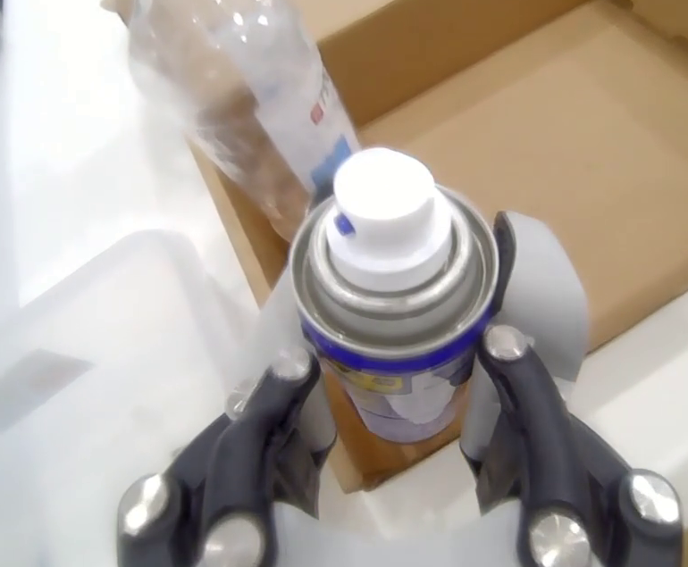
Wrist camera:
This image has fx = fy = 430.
closest to lens, the spot at 190,431 or the spot at 515,462: The spot at 515,462
viewer distance to the spot at 675,478: 17.0 cm
range to the spray can at 394,304: 7.3 cm
the spot at 505,301 camera distance: 8.1 cm
the spot at 452,325 camera range: 7.6 cm
the spot at 249,162 depth estimate: 18.3 cm
the spot at 343,306 range from camera: 7.6 cm
